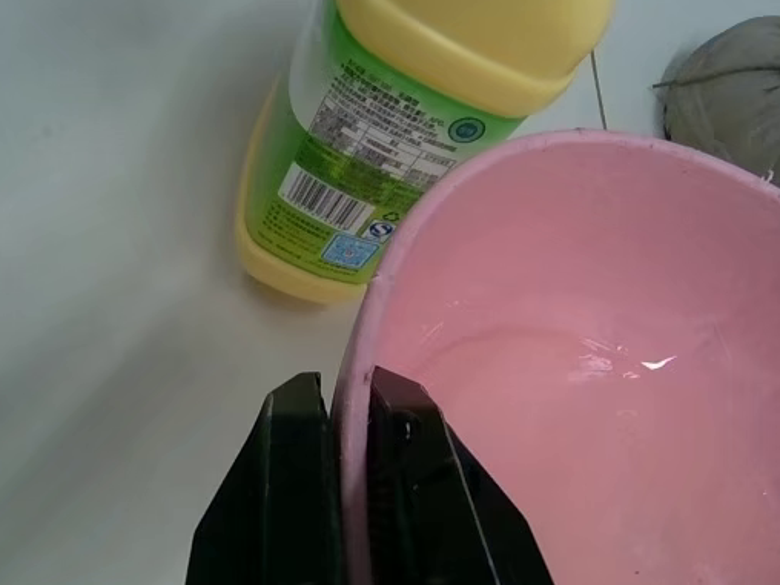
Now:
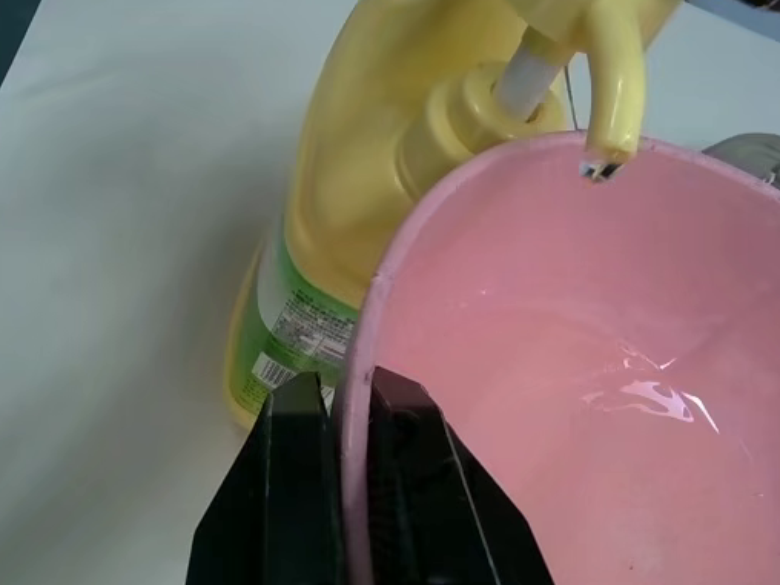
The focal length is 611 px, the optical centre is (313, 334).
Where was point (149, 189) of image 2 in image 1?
[148, 41]
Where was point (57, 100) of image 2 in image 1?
out of view
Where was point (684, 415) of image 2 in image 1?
hidden
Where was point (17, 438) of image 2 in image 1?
[20, 289]
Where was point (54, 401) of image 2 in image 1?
[58, 253]
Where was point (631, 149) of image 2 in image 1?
moved
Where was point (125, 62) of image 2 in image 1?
out of view
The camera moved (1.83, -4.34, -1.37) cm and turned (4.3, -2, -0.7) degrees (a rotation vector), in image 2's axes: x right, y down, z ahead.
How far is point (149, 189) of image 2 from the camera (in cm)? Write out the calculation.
In image 1: (148, 41)
Lens distortion: small
Without the rotation = (148, 41) rotated by (-4.3, 2, 0.7) degrees = (179, 96)
Parallax in y = 96 - 189 = -93 px
Pixels from centre = 96 - 334 = -238 px
Depth = (focal length * move down - pixels from centre * move ahead) / parallax = (611 * (-4.34) - (-238) * (-1.37)) / (-93) = (-2651.74 - 326.06) / (-93) = -2977.8 / (-93) = 32.0 cm
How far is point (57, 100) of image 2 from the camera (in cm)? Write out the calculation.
In image 1: out of view, so can't triangulate
Depth by eye ~ 32.4 cm
